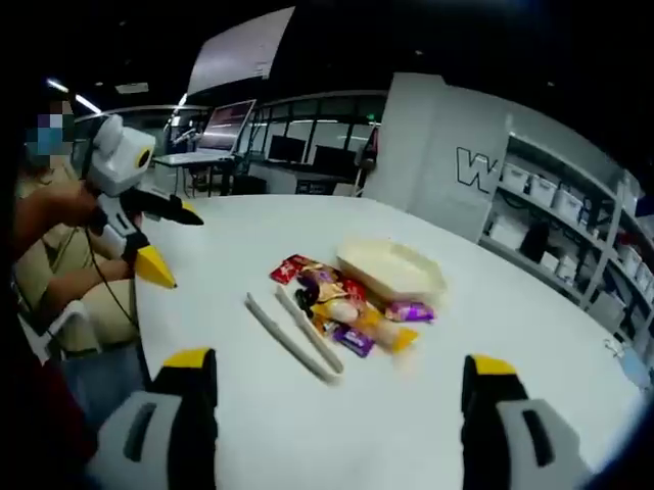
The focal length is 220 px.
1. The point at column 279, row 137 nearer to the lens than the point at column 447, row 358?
nope
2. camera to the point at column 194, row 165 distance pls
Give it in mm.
569 millimetres
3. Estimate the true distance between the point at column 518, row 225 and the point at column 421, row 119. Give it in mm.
1683 millimetres
